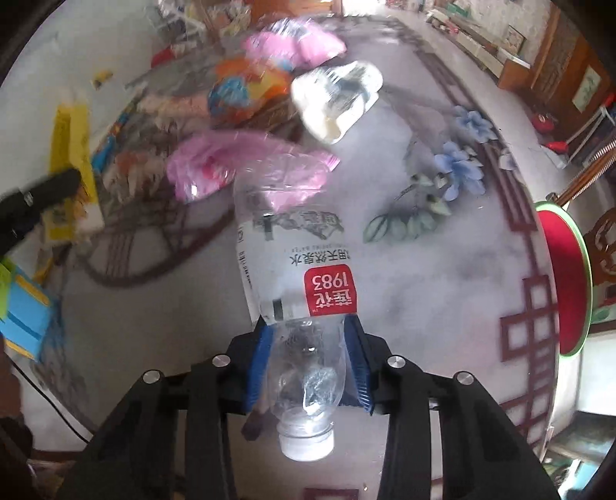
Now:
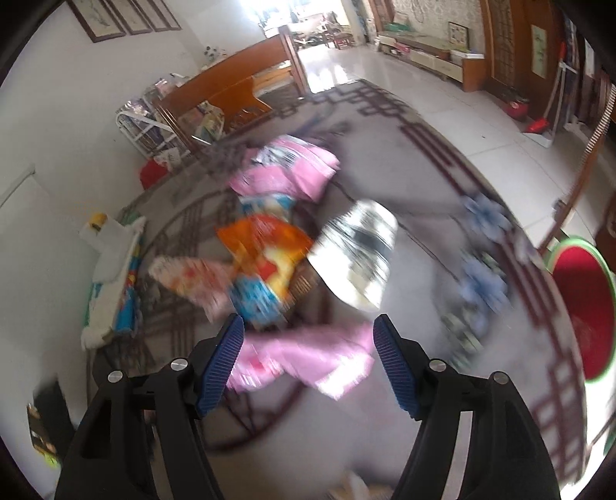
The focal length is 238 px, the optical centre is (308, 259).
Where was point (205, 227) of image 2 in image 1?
[203, 84]
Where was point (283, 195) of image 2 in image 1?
[286, 59]
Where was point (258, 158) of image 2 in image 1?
[273, 27]
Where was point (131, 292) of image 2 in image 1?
[111, 140]
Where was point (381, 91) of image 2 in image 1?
[409, 28]
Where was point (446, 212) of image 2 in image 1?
[435, 107]
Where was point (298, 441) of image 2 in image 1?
[219, 267]
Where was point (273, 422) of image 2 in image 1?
[201, 243]
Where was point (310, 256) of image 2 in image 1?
[293, 82]
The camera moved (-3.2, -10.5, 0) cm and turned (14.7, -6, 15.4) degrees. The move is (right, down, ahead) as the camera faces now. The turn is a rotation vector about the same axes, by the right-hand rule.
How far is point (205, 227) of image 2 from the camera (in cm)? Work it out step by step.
Same point in image 1: (203, 84)
Lens distortion: too large to triangulate
Depth by eye ≈ 36.9 cm
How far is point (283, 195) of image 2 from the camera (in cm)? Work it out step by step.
Same point in image 1: (286, 59)
Lens distortion: too large to triangulate
Depth by eye ≈ 29.9 cm
